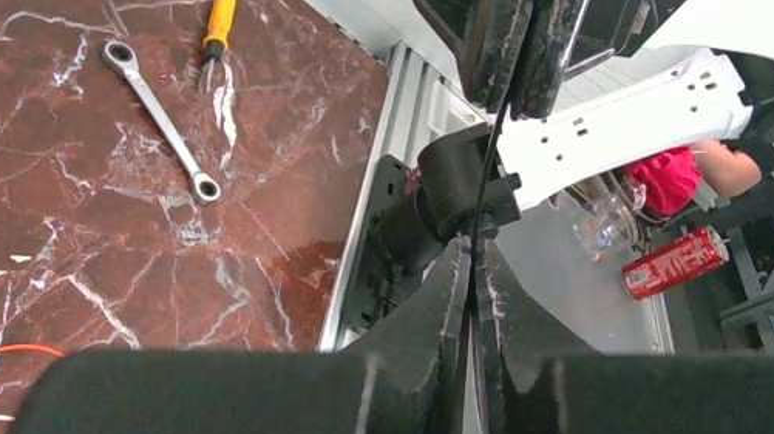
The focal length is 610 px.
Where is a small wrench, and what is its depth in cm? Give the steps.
Location: (118, 54)
Endpoints: (108, 41), (216, 199)
Size in pixels = sqrt((216 - 108)**2 + (199 - 41)**2) = 191 px
True size ~ 13.8 cm
Distance = focal length * true size / size in pixels = 610 * 13.8 / 191 = 44.1 cm
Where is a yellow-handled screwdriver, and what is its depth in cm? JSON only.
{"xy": [223, 8], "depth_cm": 52.6}
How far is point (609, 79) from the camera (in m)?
0.82
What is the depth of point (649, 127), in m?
0.46
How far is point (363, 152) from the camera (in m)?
0.59
